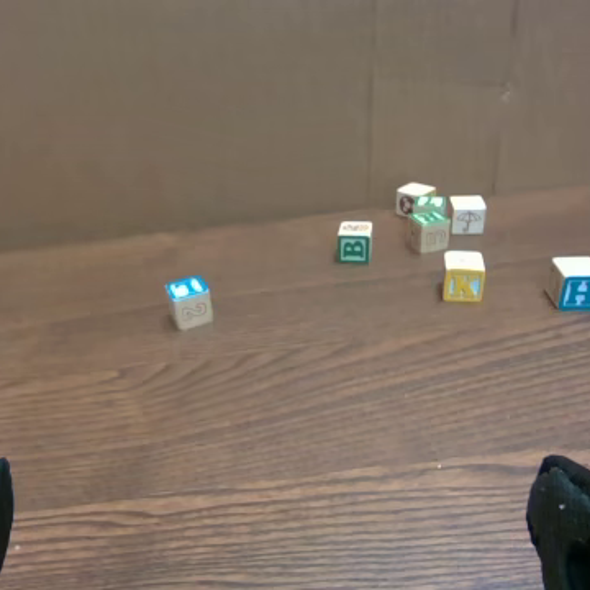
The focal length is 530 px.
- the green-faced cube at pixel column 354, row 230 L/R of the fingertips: right
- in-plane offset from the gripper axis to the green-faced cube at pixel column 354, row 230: right by 0.099 m, then down by 0.093 m
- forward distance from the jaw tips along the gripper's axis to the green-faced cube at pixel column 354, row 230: 0.410 m
